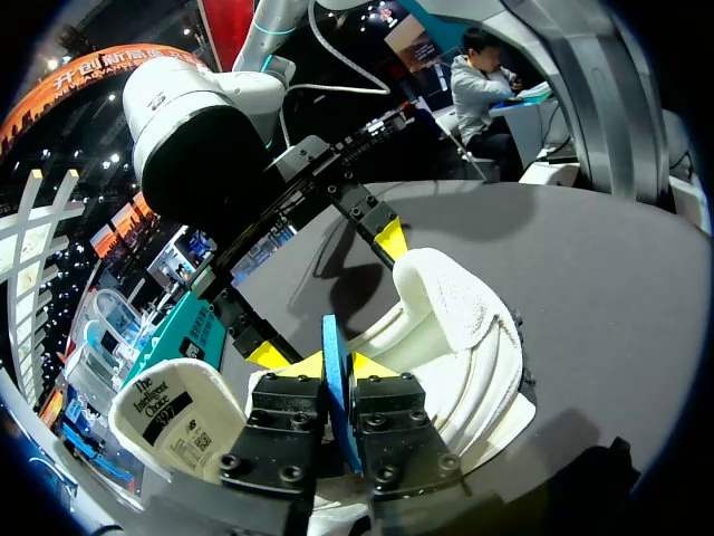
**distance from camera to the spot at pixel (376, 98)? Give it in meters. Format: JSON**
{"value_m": 2.164}

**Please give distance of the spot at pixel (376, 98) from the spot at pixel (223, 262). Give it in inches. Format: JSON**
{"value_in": 110.0}

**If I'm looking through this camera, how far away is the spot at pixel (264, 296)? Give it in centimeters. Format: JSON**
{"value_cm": 56.3}

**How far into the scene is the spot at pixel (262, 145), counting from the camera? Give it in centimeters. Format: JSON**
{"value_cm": 11.7}

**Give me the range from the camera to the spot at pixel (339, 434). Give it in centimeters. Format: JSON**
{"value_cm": 8.1}

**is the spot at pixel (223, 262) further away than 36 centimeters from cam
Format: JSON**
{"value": false}

